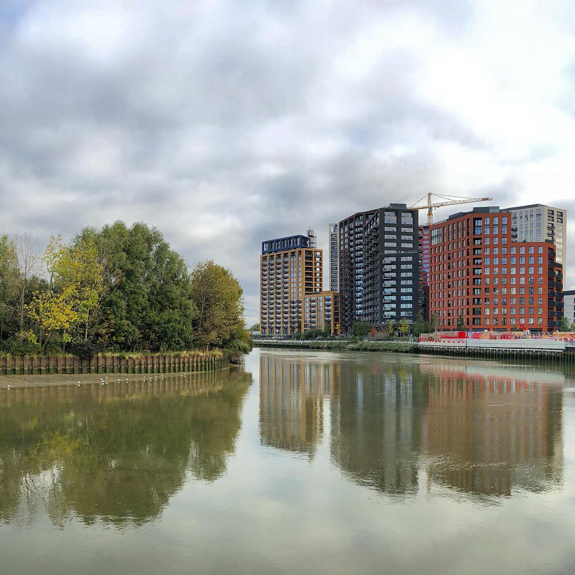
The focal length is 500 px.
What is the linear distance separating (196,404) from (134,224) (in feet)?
95.6

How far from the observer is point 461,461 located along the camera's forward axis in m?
17.7

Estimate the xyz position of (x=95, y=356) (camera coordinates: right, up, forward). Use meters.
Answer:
(-18.06, -6.54, 47.31)

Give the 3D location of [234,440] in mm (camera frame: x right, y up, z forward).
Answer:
(-2265, -6523, 21500)

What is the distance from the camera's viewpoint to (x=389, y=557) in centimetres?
1052

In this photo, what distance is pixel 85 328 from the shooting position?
4938 cm

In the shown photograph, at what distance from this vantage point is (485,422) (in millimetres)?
25891

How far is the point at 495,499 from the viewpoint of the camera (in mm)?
13836

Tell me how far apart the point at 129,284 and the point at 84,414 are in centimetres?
2522

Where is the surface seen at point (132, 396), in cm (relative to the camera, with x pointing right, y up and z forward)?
(-1081, -765, 3516)

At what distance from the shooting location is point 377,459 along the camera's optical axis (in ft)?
59.0

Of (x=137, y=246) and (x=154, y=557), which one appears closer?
(x=154, y=557)

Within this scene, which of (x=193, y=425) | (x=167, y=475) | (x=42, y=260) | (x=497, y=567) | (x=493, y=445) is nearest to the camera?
(x=497, y=567)

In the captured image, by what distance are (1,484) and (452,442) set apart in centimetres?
1650

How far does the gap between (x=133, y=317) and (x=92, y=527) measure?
4088 cm

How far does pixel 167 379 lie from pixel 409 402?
78.3 feet

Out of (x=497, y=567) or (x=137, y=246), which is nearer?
(x=497, y=567)

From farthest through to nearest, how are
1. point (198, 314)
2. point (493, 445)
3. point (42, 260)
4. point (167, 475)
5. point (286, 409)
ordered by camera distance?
point (198, 314) → point (42, 260) → point (286, 409) → point (493, 445) → point (167, 475)

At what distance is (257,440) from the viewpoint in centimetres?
2147

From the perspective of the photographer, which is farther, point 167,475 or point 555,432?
point 555,432

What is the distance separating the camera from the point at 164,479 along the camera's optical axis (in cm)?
1552

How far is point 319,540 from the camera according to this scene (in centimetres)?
1130

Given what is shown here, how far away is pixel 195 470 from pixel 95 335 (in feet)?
123
